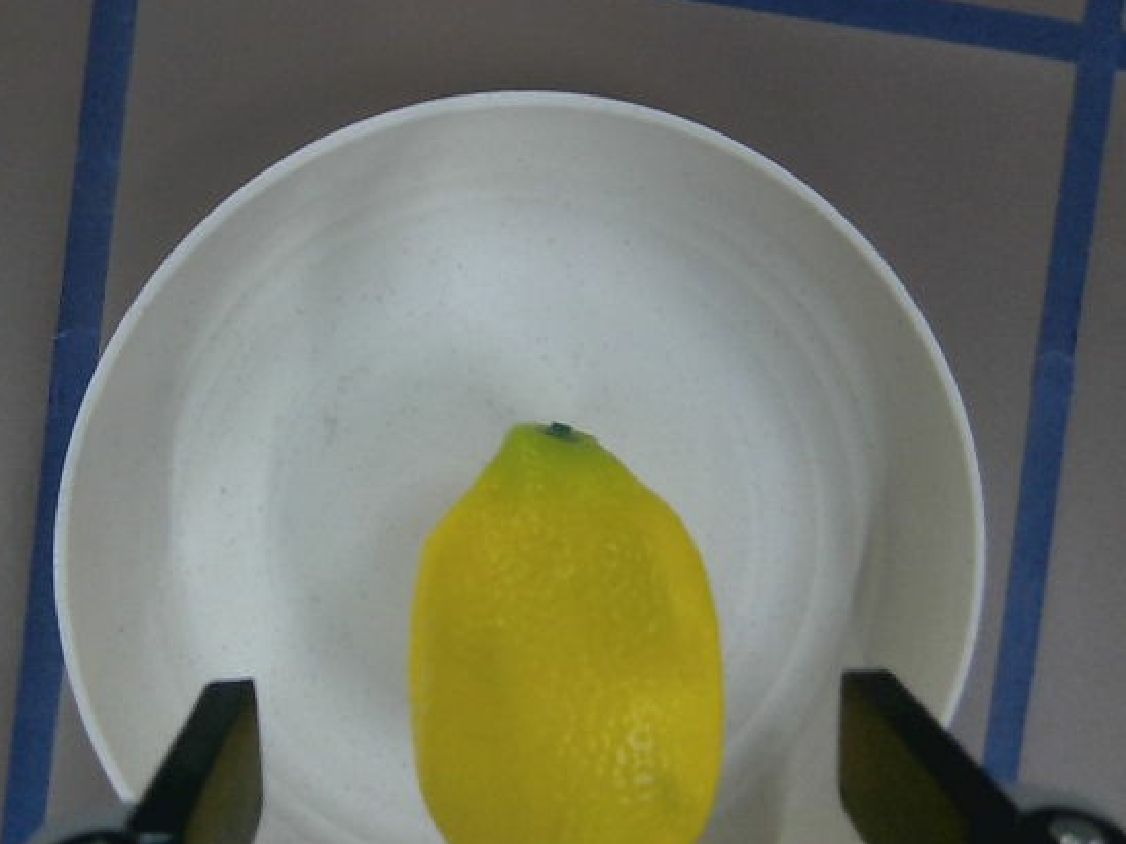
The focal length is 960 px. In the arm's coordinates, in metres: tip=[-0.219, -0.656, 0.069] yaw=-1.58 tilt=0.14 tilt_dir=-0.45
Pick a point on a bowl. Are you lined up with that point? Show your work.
Bowl: pixel (461, 270)
Where the gripper would land: (542, 695)
Gap right in the picture: about -0.009 m
Gap up in the picture: about 0.078 m
Picture right, in the arm's axes = (cos(yaw), sin(yaw)) = (cos(-1.58), sin(-1.58)) = (-0.009, -1.000)
Picture up, in the arm's axes = (-sin(yaw), cos(yaw)) = (1.000, -0.009)
Move = gap right * picture right + gap up * picture up = -0.009 * (-0.009, -1.000) + 0.078 * (1.000, -0.009) = (0.078, 0.008) m
Goal = tip + move = (-0.219, -0.656) + (0.078, 0.008) = (-0.141, -0.648) m
Length of the move = sqrt(0.078^2 + 0.008^2) = 0.078 m
Lined up (within 0.02 m)? 0.078 >= 0.02, so no
